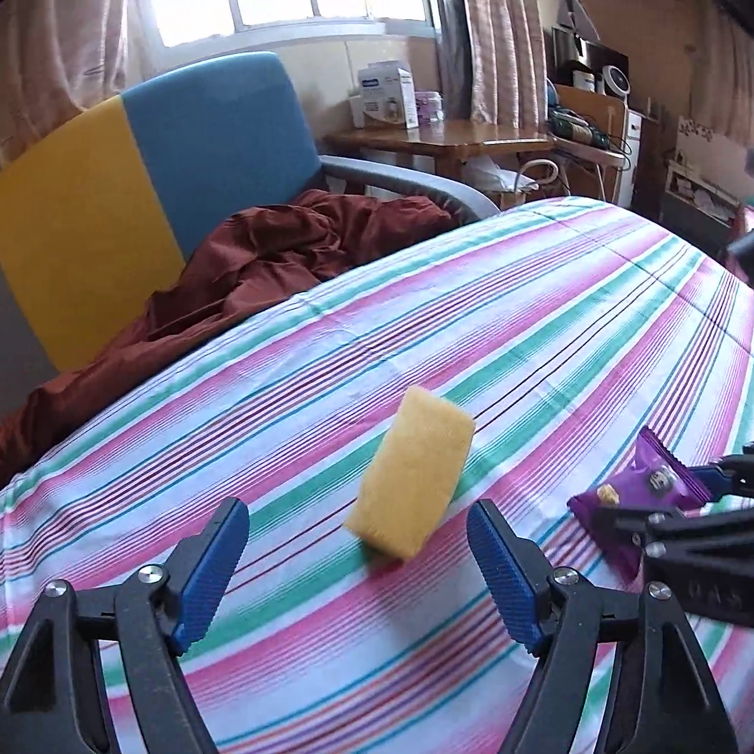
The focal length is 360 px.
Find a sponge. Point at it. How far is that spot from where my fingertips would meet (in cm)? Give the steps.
Where the fingertips would meet: pixel (355, 498), depth: about 13.1 cm
Sponge: pixel (409, 482), depth: about 12.5 cm
Forward = object depth - fingertip depth = 12.5 - 13.1 = -0.6 cm
Right of the fingertips: about 1.9 cm
Down from the fingertips: about -0.7 cm
Straight-line distance = sqrt(forward^2 + right^2 + down^2) = sqrt((-0.6)^2 + 1.9^2 + (-0.7)^2) = 2.1 cm
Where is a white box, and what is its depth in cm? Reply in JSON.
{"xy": [395, 105], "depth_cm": 75.0}
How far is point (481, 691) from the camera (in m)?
0.11
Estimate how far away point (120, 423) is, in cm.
23.6
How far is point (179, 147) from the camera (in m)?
0.51
